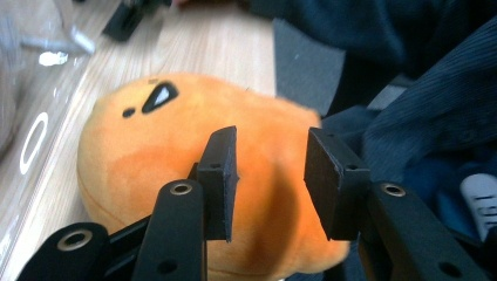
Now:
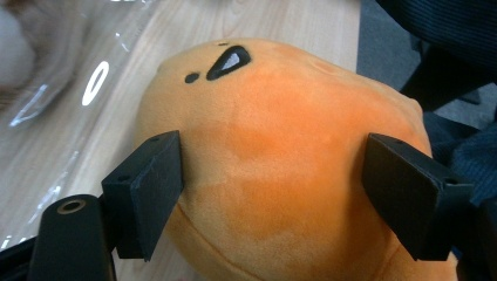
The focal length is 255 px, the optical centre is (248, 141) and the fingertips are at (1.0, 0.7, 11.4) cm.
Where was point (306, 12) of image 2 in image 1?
[224, 43]
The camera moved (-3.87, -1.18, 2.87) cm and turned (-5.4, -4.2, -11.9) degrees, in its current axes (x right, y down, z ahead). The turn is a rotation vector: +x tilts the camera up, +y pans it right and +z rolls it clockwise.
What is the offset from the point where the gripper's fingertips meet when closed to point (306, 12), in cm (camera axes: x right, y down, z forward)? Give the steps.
Same point in image 1: (224, 43)
Lens distortion: small
With the camera's turn undone = (224, 43) rotated by (5.4, 4.2, 11.9) degrees = (266, 14)
Parallax in x = 266 - 306 = -40 px
Pixels from centre = 266 - 248 = 18 px
Depth = (focal length * move right - pixels from centre * move ahead) / parallax = (255 * (-3.87) - 18 * 2.87) / (-40) = (-986.85 - 51.66) / (-40) = -1038.51 / (-40) = 26.0 cm
Right of the camera = (x - centre x) * depth / focal length = (306 - 248) * 26.0 / 255 = 5.9 cm
Down from the camera = (y - centre y) * depth / focal length = (12 - 141) * 26.0 / 255 = -13.2 cm
From the fingertips = (right, down, depth) - fingertips = (5.9, -13.2, 26.0) - (1.0, 0.7, 11.4) = (4.9, -13.9, 14.6) cm
Between the fingers? no
